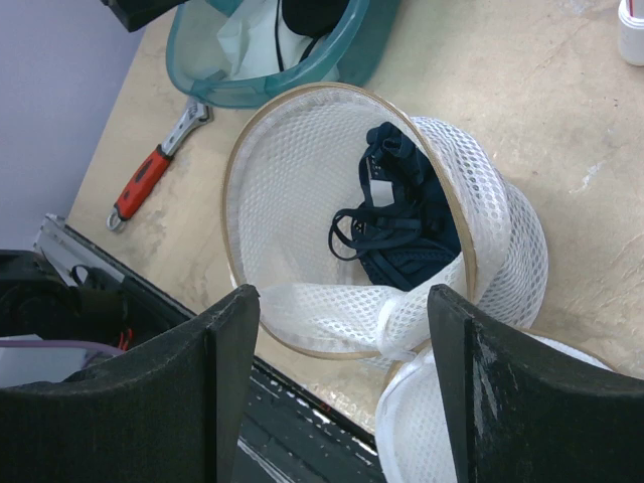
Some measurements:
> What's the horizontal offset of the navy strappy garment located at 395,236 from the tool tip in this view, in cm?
It comes to 3.7 cm right.
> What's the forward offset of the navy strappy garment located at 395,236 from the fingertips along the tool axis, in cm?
Approximately 12.3 cm.
